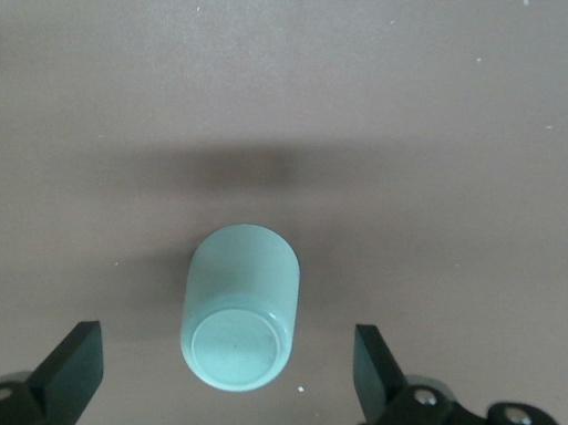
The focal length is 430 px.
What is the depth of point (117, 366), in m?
0.309
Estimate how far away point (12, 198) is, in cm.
28.2
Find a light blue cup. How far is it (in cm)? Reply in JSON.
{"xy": [244, 270], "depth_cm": 23.1}
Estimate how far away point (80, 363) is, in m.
0.132
